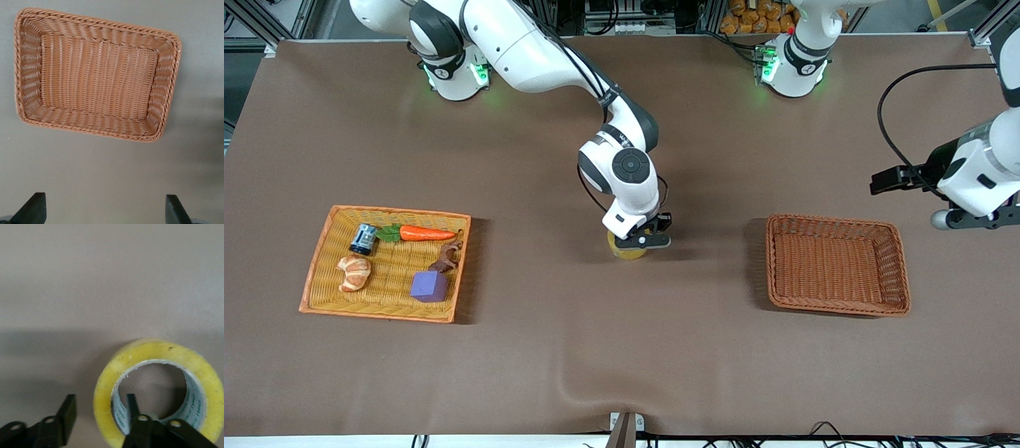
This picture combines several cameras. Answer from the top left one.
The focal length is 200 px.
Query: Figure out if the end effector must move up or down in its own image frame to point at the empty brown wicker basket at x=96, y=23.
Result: Head up to aim at the empty brown wicker basket at x=96, y=23.
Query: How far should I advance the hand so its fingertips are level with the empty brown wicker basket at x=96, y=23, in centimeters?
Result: Something like 26.6 cm.
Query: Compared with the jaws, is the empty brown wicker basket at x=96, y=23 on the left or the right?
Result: The answer is left.
